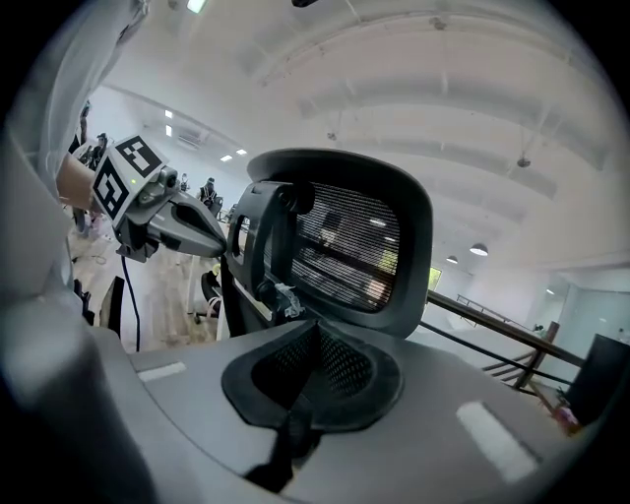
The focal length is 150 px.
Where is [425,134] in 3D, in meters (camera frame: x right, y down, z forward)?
(2.200, -2.308, 2.093)

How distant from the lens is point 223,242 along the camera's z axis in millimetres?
186

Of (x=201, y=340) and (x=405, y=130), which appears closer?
(x=201, y=340)

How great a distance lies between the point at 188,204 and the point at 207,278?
1200 mm

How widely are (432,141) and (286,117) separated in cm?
316.0

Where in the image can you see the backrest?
(344, 241)

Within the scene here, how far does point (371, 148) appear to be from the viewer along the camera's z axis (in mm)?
3076

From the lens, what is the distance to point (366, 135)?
2763 mm

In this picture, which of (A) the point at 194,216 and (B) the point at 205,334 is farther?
(B) the point at 205,334

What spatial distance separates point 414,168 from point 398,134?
1072mm

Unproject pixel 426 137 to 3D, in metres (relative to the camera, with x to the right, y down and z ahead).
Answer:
(2.255, -2.285, 2.143)

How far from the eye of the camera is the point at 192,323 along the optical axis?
1025 millimetres

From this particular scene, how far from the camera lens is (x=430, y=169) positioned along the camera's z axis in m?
2.815

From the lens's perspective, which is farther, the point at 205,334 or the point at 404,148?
the point at 404,148

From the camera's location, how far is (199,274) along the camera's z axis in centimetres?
111.6

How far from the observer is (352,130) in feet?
9.036

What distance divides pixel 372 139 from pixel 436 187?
7.073 ft

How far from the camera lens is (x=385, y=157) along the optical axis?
124.35 inches
